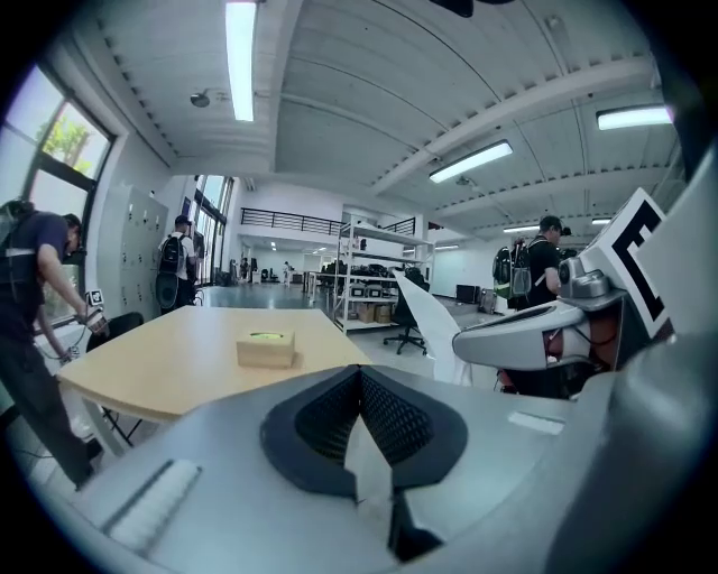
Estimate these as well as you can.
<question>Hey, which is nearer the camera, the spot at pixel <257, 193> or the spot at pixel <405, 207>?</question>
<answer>spot at pixel <405, 207></answer>
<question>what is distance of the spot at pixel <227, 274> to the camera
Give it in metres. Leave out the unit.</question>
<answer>4.30</answer>
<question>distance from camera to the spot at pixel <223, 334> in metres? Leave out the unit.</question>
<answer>0.58</answer>
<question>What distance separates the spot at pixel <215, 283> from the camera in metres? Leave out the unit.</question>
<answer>4.33</answer>
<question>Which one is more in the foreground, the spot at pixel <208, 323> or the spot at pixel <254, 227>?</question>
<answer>spot at pixel <208, 323></answer>
